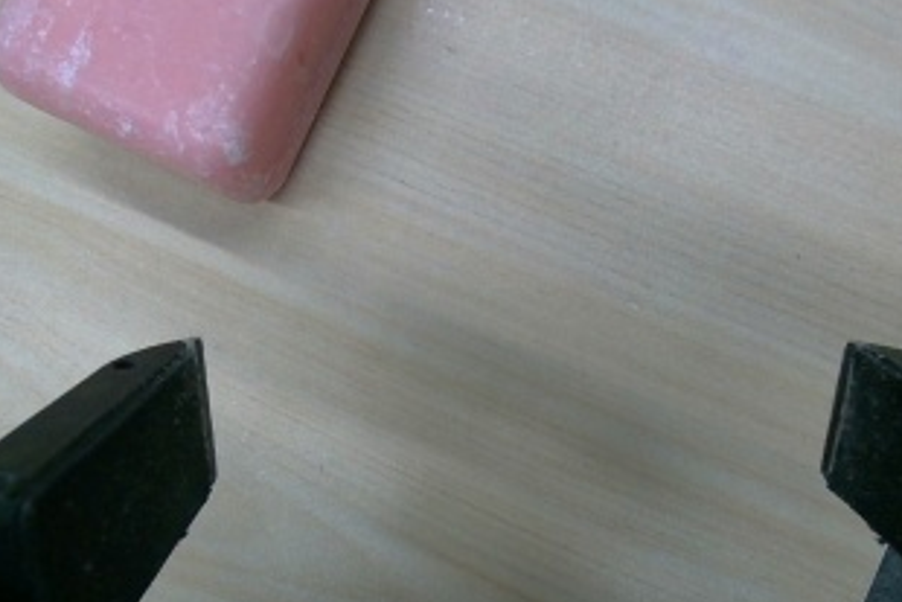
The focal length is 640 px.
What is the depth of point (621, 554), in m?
0.131
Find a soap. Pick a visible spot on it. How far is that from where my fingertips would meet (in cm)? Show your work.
Where the fingertips would meet: at (511, 356), depth ≈ 11.2 cm
Soap: at (181, 59), depth ≈ 10.7 cm
Ahead = object depth − fingertip depth = 10.7 − 11.2 = -0.5 cm
Right of the fingertips ≈ -5.6 cm
Down from the fingertips ≈ -5.1 cm
Straight-line distance = √(ahead² + right² + down²) = √((-0.5)² + (-5.6)² + (-5.1)²) = 7.6 cm
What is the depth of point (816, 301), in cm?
13.0
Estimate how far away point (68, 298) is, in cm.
13.7
